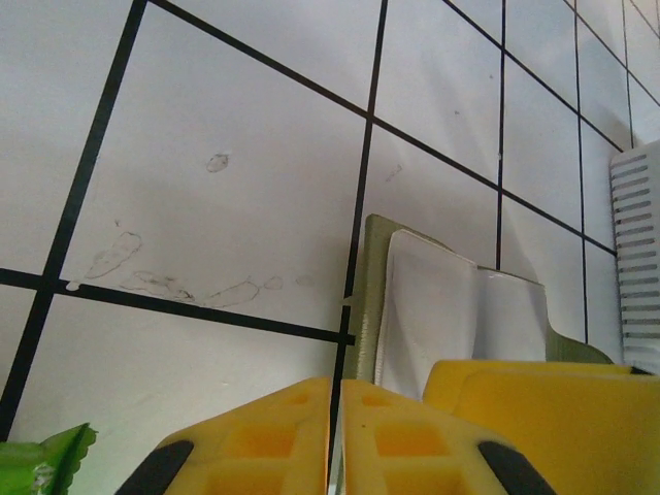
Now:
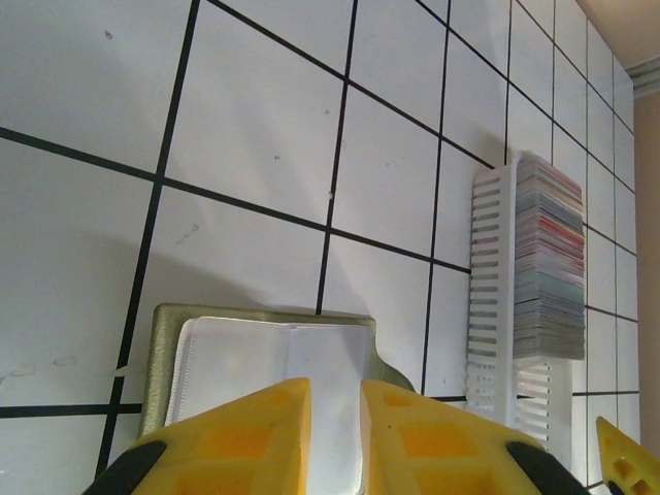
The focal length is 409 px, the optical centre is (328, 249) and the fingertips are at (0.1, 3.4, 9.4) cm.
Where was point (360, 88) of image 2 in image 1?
[514, 59]
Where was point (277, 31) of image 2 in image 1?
out of view
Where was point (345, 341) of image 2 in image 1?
[531, 297]
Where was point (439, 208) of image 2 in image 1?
[584, 185]
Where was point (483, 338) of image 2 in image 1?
[643, 320]
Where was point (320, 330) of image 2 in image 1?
[507, 279]
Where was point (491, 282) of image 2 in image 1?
[647, 260]
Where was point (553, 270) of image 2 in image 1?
out of view
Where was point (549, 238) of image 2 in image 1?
out of view
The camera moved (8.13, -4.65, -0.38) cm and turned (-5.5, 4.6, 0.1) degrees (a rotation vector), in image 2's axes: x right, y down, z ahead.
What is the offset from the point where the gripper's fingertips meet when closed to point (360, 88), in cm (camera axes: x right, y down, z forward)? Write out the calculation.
Match in image 1: (514, 59)
Lens distortion: small
With the camera's turn undone = (514, 59) rotated by (5.5, -4.6, -0.1) degrees = (483, 16)
Shift in x = 483 - 360 = 123 px
Pixels from centre = 483 - 328 = 155 px
Depth = (focal length * move right - pixels from centre * move ahead) / shift = (409 * 8.13 - 155 * (-0.38)) / 123 = (3325.17 - (-58.9)) / 123 = 3384.07 / 123 = 27.5 cm
Right of the camera = (x - centre x) * depth / focal length = (360 - 328) * 27.5 / 409 = 2.2 cm
Down from the camera = (y - centre y) * depth / focal length = (88 - 249) * 27.5 / 409 = -10.8 cm
From the fingertips = (right, down, depth) - fingertips = (2.2, -10.8, 27.5) - (0.1, 3.4, 9.4) = (2.1, -14.2, 18.1) cm
If I closed now, would that point be between the fingertips? no
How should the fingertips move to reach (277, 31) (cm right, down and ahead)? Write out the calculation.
Match in image 1: out of view, so can't triangulate
Depth by eye: about 23.1 cm
Right of the camera: about -2.9 cm
Down from the camera: about -12.5 cm
From the fingertips = (right, down, depth) - fingertips = (-2.9, -12.5, 23.1) - (0.1, 3.4, 9.4) = (-3.0, -15.9, 13.7) cm
If I closed now, would that point be between the fingertips? no
